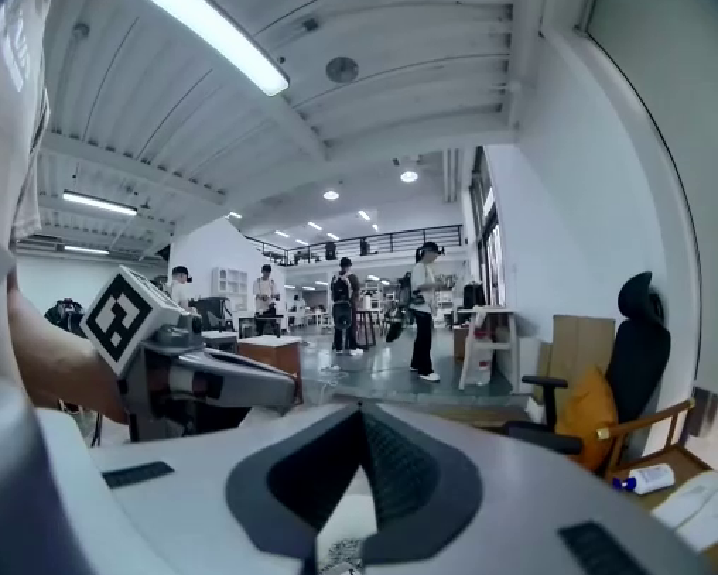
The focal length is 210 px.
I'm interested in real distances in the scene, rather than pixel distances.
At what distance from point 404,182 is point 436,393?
4.72 metres

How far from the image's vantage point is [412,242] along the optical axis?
5460 mm

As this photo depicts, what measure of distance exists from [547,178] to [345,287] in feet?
9.10

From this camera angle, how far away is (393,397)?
1.85m

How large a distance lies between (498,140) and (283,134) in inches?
87.27

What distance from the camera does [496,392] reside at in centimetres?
159.4

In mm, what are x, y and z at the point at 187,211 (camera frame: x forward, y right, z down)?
(3247, -3156, -1438)

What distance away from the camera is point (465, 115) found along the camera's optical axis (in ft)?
5.52

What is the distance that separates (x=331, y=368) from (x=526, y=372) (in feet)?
7.28

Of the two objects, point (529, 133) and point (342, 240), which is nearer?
point (529, 133)

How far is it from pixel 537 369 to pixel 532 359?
0.10m

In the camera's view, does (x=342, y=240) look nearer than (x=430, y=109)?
No

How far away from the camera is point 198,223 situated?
10.647ft

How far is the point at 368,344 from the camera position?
13.046 feet

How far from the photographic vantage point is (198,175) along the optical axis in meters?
2.40

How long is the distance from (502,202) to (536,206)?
1.11m

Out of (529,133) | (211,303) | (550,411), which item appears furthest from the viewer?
(211,303)

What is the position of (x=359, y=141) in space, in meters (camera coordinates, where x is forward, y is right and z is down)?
(2.090, 0.001, -1.585)

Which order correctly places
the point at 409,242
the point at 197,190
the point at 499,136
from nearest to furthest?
1. the point at 499,136
2. the point at 197,190
3. the point at 409,242

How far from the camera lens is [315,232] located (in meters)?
5.48

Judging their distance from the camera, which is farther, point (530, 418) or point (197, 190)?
point (197, 190)

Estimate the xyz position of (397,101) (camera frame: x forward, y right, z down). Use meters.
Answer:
(1.618, 0.346, -1.732)

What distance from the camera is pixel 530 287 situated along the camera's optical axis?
1718 millimetres
